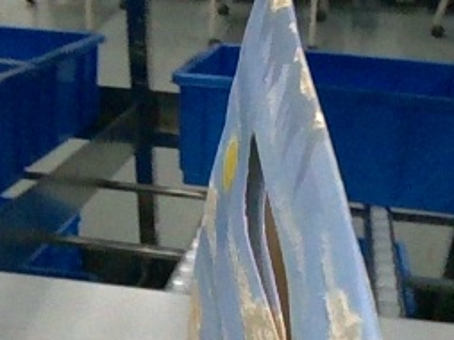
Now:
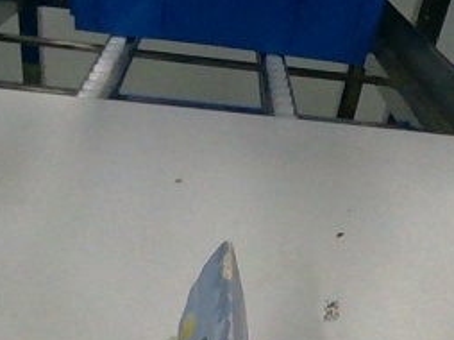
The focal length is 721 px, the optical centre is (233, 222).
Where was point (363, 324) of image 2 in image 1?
out of view
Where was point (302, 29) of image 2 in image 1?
[408, 182]
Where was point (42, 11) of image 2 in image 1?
[157, 153]
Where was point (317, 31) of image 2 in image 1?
[423, 184]
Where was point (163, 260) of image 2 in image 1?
out of view
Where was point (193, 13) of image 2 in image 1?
hidden
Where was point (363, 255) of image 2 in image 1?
out of view
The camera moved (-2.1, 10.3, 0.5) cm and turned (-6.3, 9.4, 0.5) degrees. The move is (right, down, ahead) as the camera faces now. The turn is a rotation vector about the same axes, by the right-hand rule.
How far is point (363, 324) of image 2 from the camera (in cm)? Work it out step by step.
Match in image 1: out of view, so can't triangulate
Depth: about 45.5 cm
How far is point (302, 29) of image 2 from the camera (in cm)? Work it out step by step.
Match in image 1: (408, 182)
Lens distortion: small
With the camera's turn undone = (408, 182) rotated by (6.3, -9.4, -0.5) degrees = (287, 103)
Parallax in y = 103 - 29 = 74 px
Pixels from centre = 103 - 222 = -119 px
Depth = (focal length * move down - pixels from centre * move ahead) / parallax = (721 * 10.3 - (-119) * 0.5) / 74 = (7426.3 - (-59.5)) / 74 = 7485.8 / 74 = 101.2 cm
